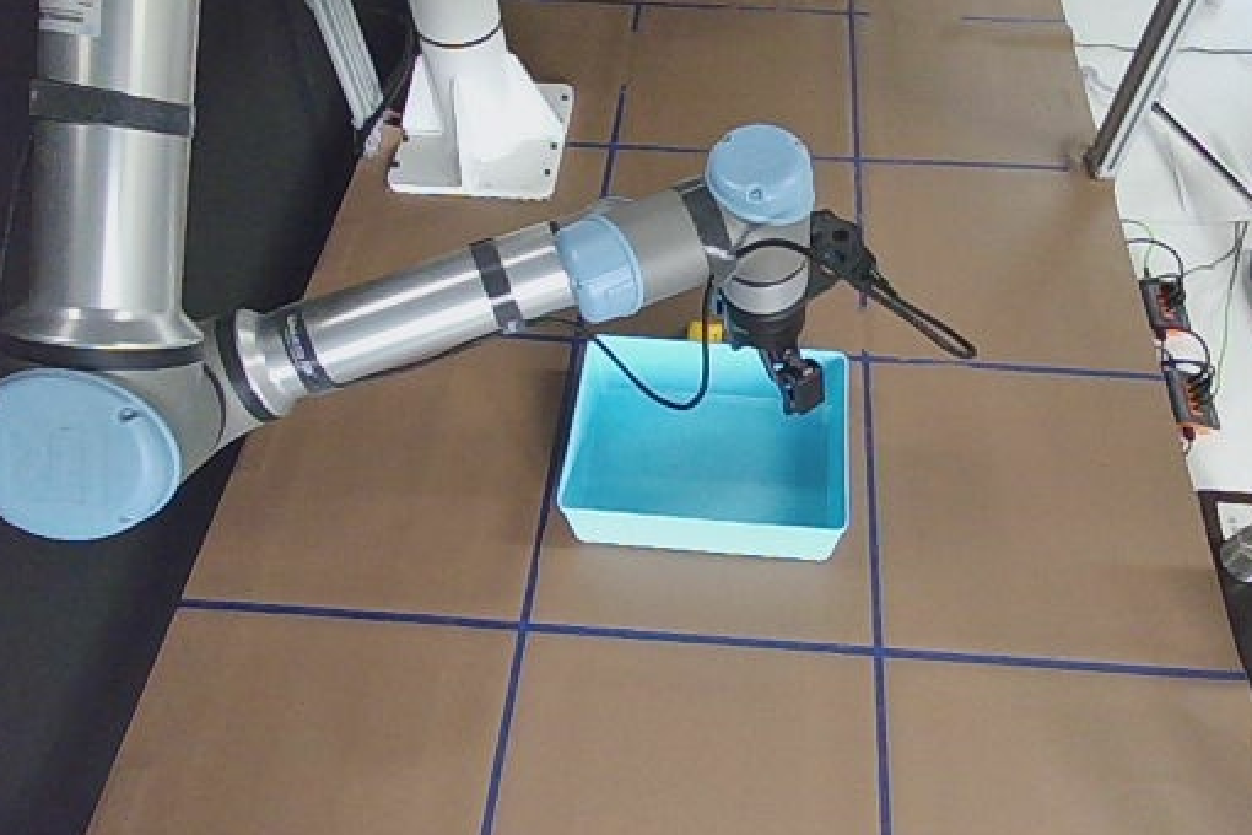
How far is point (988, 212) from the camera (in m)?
1.401
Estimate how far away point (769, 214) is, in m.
0.638
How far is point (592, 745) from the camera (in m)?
0.952
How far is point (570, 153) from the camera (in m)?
1.462
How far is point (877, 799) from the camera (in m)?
0.920
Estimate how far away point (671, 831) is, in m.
0.905
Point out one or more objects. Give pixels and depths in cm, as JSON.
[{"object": "turquoise plastic bin", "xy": [732, 472], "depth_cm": 112.9}]
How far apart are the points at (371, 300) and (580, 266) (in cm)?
21.0
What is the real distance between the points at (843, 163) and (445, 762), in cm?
103.3
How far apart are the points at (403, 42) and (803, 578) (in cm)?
96.4
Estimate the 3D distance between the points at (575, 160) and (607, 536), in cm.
66.8
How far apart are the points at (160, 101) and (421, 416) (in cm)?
66.1
